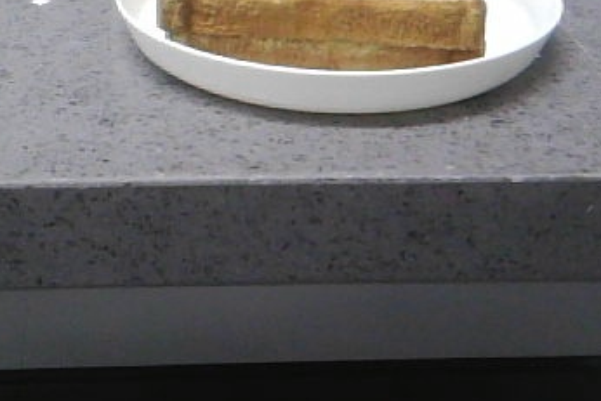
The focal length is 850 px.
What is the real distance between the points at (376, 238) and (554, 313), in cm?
8.9
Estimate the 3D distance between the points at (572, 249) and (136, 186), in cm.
14.0
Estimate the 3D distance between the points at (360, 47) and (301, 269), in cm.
8.3
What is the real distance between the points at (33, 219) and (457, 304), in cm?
15.3
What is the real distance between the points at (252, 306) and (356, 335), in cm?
4.1
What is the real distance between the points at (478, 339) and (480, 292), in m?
0.021
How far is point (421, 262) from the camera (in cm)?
27.4
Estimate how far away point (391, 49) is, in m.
0.306
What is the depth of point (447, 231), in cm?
27.0
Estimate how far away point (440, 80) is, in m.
0.282
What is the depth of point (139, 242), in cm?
26.9
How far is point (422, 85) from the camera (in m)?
0.283
